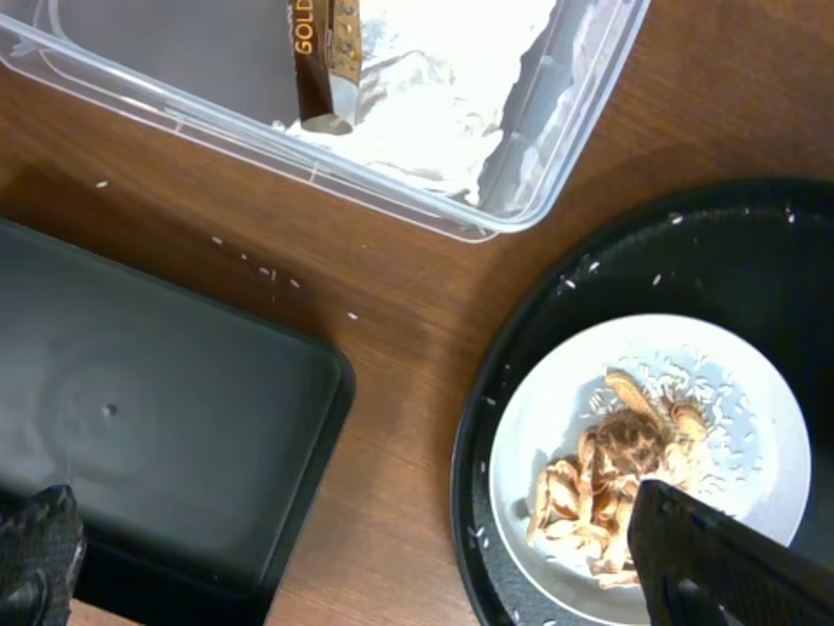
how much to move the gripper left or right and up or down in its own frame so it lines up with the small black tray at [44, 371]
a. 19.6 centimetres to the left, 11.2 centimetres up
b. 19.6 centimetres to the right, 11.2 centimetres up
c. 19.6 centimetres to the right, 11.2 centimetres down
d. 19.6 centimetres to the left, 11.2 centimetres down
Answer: d.
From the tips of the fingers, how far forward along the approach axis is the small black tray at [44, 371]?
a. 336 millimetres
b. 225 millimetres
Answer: b.
